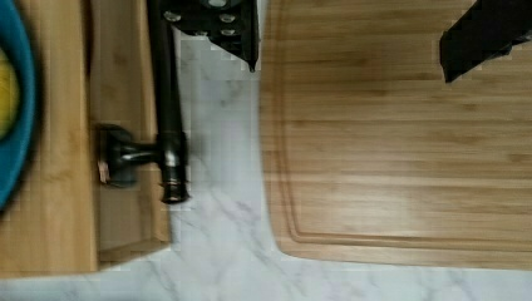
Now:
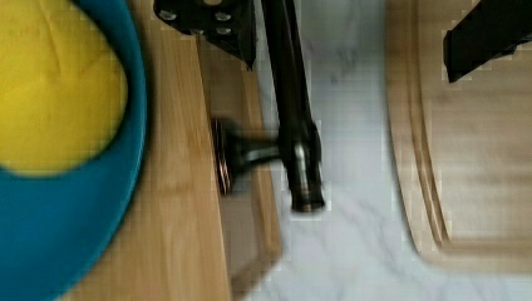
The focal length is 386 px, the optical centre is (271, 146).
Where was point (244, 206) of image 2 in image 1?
[124, 197]
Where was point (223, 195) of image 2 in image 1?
[102, 185]
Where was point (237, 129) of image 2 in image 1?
[126, 135]
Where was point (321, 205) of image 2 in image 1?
[187, 197]
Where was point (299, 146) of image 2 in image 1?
[168, 150]
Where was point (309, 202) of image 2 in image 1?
[176, 195]
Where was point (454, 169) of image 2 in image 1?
[306, 178]
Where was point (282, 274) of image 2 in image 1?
[170, 263]
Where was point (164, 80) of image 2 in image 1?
[57, 92]
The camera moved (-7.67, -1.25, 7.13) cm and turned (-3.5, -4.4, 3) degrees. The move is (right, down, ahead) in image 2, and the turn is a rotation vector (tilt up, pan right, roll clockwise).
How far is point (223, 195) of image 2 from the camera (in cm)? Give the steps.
Match in image 1: (102, 185)
Lens distortion: small
With the camera's turn undone = (102, 185) rotated by (3.5, 4.4, -3) degrees = (139, 168)
Shift in x = 139 - 223 = -84 px
Pixels from centre = 139 - 271 = -132 px
Depth = (focal length * move right - pixels from centre * move ahead) / shift = (386 * (-7.67) - (-132) * 7.13) / (-84) = (-2960.62 - (-941.16)) / (-84) = -2019.46 / (-84) = 24.0 cm
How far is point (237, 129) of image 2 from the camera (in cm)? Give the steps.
Match in image 1: (126, 135)
Lens distortion: small
With the camera's turn undone = (126, 135) rotated by (3.5, 4.4, -3) degrees = (158, 119)
Shift in x = 158 - 237 = -79 px
Pixels from centre = 158 - 271 = -113 px
Depth = (focal length * move right - pixels from centre * move ahead) / shift = (386 * (-7.67) - (-113) * 7.13) / (-79) = (-2960.62 - (-805.69)) / (-79) = -2154.93 / (-79) = 27.3 cm
